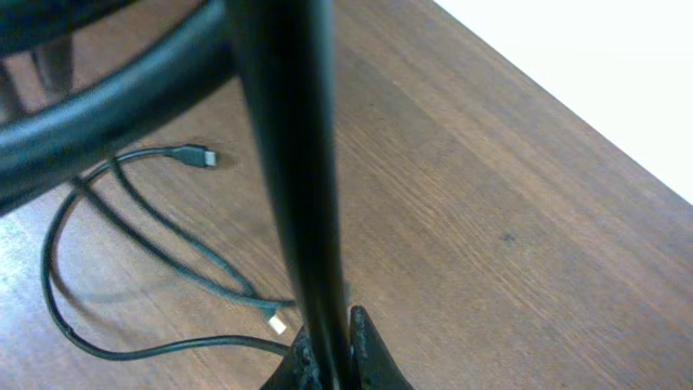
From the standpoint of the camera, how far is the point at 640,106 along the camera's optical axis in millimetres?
382

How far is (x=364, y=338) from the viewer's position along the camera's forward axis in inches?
2.84

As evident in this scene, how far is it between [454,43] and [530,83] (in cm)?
10.9

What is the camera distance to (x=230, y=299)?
12.29 inches

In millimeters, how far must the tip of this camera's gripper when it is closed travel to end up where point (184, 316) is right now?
259

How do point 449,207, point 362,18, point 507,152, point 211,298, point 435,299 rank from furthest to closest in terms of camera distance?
point 362,18 > point 507,152 > point 449,207 > point 435,299 > point 211,298

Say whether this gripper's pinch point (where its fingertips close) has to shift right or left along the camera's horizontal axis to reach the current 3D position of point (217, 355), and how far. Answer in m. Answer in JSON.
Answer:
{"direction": "left", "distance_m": 0.106}

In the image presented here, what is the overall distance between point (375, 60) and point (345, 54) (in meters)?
0.036

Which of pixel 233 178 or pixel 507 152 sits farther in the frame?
pixel 507 152

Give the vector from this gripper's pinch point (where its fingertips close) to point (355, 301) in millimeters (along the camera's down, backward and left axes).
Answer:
(64, -229, -12)

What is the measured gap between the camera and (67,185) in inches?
12.97

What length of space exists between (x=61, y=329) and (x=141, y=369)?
0.245 feet

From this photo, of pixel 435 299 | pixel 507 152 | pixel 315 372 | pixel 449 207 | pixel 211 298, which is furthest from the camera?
pixel 507 152

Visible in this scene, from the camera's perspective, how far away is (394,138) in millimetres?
391

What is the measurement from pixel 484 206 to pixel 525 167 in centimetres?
7.5

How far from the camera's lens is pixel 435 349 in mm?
319

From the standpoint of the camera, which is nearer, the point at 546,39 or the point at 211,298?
the point at 211,298

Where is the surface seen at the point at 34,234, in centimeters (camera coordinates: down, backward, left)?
(3.6, -31.1, 27.6)

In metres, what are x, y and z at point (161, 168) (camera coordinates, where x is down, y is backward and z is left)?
(-0.026, -0.346, 0.180)

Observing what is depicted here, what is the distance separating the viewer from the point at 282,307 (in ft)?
1.035

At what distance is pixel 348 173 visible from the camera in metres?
0.369

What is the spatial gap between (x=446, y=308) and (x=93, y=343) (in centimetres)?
30.8

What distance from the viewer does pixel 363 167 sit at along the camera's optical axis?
374 mm

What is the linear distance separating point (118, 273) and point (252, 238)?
119 millimetres

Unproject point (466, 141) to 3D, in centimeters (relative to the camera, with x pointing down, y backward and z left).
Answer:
(-6.1, -40.2, -14.1)

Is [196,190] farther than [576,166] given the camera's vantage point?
No

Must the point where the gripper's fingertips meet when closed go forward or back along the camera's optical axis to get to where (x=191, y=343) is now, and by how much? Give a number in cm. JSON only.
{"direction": "forward", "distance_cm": 20.1}
